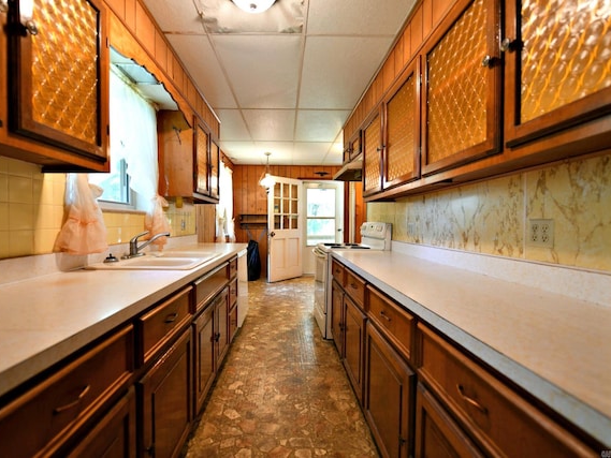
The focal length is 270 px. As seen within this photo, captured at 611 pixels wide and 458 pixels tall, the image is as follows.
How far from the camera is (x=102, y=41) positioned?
3.58 ft

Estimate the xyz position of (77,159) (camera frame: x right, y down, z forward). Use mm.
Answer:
(-885, -270, 994)

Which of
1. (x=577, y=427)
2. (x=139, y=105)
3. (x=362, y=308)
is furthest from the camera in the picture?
(x=139, y=105)

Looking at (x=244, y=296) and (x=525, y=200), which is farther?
(x=244, y=296)

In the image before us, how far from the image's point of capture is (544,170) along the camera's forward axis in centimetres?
107

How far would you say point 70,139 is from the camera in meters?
0.93

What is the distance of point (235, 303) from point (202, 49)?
2054 millimetres

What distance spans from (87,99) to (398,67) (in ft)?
5.79

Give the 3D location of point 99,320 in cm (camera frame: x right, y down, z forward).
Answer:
(-52, 23, 65)

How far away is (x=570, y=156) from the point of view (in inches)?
37.3

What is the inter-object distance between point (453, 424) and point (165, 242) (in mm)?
2059

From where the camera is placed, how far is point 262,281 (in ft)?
16.4

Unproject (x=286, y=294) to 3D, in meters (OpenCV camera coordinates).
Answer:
(-0.32, 1.02, 4.14)

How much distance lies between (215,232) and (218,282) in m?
2.65

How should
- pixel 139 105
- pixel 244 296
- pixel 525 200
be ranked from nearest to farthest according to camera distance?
pixel 525 200, pixel 139 105, pixel 244 296

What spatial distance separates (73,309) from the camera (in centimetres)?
71

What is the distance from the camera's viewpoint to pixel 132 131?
1784mm

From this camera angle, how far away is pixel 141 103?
6.17ft

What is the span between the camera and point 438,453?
784mm

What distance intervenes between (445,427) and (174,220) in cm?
250

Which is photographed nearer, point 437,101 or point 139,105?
point 437,101

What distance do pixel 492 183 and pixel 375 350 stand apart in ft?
3.21
